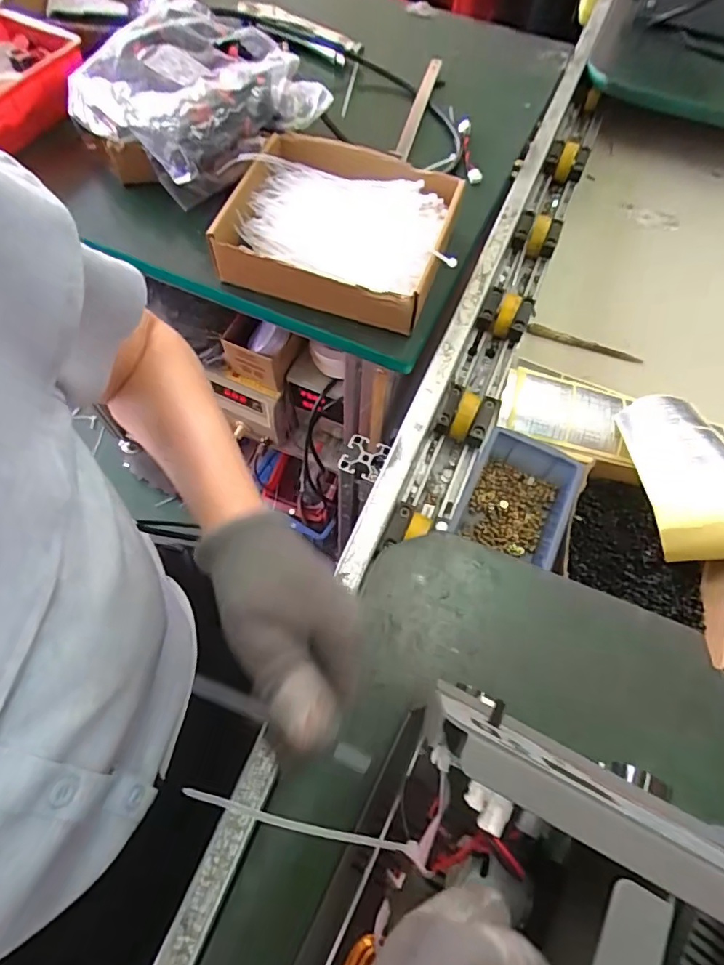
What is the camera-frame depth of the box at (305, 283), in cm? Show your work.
Edge pixels: (216, 214), (433, 280)
Actual span across the line of sight ≈ 23.5 cm
Span in pixels = √((433 − 216)² + (280 − 214)²) = 227 px
Focal length ≈ 520 px
Depth = focal length × actual span / span in pixels = 520 × 23.5 / 227 = 53.8 cm
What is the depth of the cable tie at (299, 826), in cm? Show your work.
Edge pixels: (182, 793), (415, 852)
Actual span across the line of sight ≈ 10.7 cm
Span in pixels = √((415 − 182)² + (852 − 793)²) = 240 px
Depth = focal length × actual span / span in pixels = 520 × 10.7 / 240 = 23.2 cm
